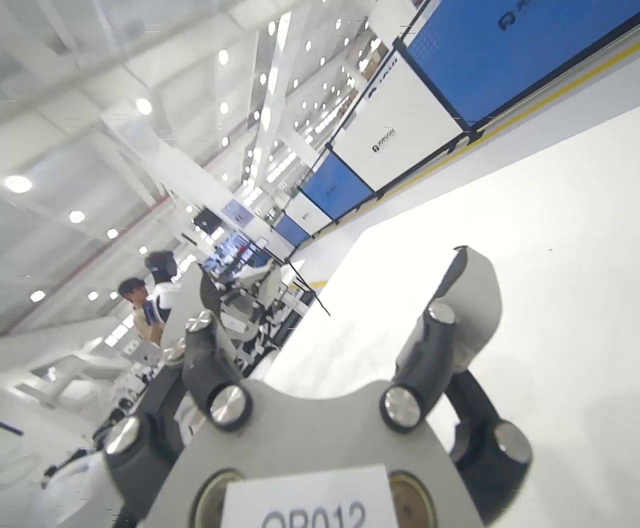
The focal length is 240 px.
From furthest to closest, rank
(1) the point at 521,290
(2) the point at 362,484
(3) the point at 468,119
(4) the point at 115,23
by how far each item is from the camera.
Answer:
(4) the point at 115,23, (3) the point at 468,119, (1) the point at 521,290, (2) the point at 362,484

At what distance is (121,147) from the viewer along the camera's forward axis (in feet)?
12.989

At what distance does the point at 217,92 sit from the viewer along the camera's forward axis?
14.931 ft

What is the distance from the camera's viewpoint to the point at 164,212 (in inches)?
208.11

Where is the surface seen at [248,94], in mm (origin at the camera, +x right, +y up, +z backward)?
(-1722, 3594, -5134)

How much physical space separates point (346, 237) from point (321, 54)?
16.186 ft

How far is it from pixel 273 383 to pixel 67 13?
187.54 inches

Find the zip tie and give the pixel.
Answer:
(310,292)

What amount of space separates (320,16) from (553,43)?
5.147 metres

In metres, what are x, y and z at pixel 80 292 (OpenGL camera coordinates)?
(-5.379, -0.906, -4.879)

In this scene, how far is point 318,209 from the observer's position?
14.127 ft

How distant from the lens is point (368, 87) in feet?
7.380

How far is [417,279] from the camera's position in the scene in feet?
1.288

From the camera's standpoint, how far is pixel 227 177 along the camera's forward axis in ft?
19.168

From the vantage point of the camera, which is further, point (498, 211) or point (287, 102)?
point (287, 102)

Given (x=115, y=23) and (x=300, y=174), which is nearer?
(x=115, y=23)

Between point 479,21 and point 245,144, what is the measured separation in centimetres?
541.0

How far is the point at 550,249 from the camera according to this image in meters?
0.247
